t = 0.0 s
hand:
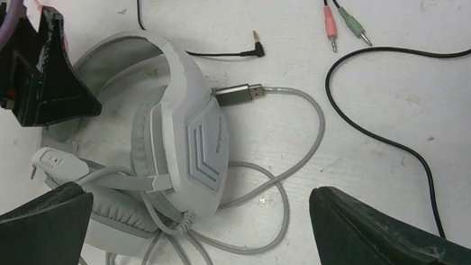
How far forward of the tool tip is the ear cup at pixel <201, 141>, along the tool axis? approx. 117 mm
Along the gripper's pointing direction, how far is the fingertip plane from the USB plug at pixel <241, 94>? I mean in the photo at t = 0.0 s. approx. 194 mm
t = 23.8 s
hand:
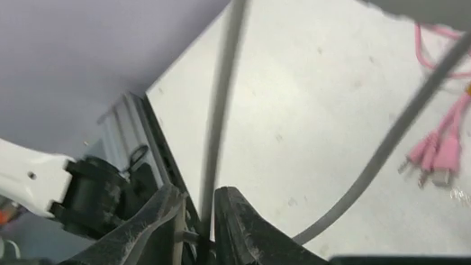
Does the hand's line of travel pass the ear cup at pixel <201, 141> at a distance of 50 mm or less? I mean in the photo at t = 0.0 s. no
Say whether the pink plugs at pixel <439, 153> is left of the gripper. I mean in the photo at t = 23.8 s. no
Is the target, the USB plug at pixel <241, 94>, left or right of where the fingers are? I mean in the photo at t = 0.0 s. right
